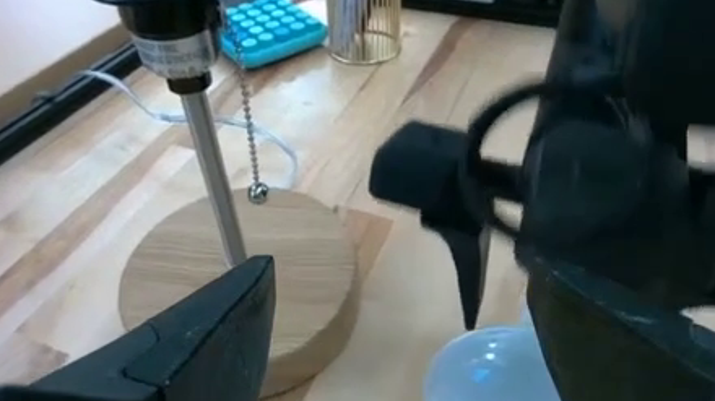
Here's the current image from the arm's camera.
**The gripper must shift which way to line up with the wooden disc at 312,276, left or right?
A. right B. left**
B

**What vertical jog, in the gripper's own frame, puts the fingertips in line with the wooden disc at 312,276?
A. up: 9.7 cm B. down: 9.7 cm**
B

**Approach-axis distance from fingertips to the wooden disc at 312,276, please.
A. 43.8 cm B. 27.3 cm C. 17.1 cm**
C

